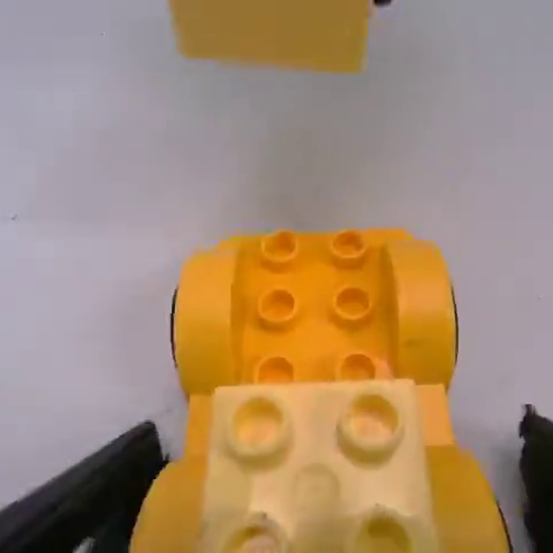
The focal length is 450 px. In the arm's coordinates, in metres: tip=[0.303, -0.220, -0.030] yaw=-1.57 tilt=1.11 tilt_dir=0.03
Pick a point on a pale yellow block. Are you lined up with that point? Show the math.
Pale yellow block: at (316, 461)
Spot straight below the gripper: (342, 444)
Error right in the picture ≈ -0.002 m
Error up in the picture ≈ -0.012 m
Picture right, in the arm's axes = (cos(yaw), sin(yaw)) = (cos(-1.57), sin(-1.57)) = (0.001, -1.000)
Picture up, in the arm's axes = (-sin(yaw), cos(yaw)) = (1.000, 0.001)
Move = error right · picture right + error up · picture up = -0.002 · (0.001, -1.000) + (-0.012) · (1.000, 0.001) = (-0.012, 0.002) m
Goal = tip + move = (0.303, -0.220) + (-0.012, 0.002) = (0.291, -0.218) m
Length of the move = √((-0.012)² + 0.002²) = 0.012 m
Lined up (within 0.02 m)? 0.012 < 0.02, so yes
